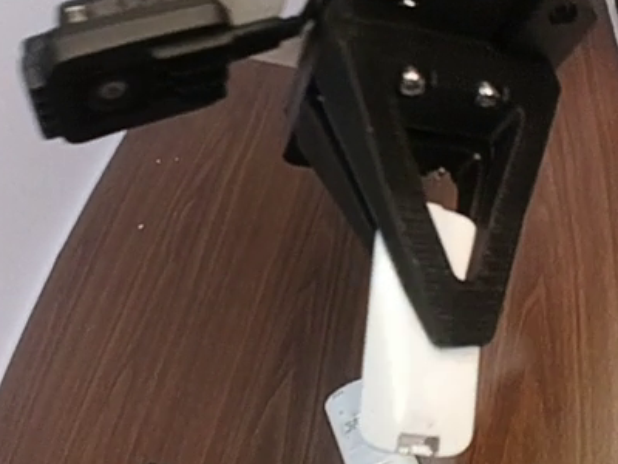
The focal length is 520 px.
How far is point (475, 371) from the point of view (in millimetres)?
113

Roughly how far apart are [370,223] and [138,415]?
40.3 centimetres

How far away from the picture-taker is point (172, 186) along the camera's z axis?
0.634 metres

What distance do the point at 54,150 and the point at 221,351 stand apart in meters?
0.473

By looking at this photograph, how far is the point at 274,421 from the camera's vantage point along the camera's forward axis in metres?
0.383

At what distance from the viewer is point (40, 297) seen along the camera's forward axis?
0.644 m

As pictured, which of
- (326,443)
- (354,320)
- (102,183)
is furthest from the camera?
(102,183)

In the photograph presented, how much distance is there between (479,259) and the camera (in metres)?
0.115

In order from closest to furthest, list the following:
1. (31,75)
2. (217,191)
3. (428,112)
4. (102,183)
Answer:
(31,75) → (428,112) → (217,191) → (102,183)

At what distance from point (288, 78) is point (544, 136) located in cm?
56.4

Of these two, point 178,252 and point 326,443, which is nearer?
point 326,443

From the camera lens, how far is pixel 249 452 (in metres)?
0.376

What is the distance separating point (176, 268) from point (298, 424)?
0.238m

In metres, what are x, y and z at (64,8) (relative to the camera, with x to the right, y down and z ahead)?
(-0.060, -0.053, 0.109)

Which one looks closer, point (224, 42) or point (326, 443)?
point (224, 42)

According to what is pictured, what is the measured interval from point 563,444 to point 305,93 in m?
0.267

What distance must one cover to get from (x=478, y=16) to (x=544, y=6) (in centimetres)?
1.8

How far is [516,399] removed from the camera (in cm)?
30.9

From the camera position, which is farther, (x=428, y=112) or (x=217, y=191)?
(x=217, y=191)

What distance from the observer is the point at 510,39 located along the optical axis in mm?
125

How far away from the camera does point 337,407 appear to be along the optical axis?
0.345 meters

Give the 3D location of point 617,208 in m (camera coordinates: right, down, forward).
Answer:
(0.233, -0.018, 0.347)

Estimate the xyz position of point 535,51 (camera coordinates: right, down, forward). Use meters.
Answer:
(0.062, -0.050, 0.129)
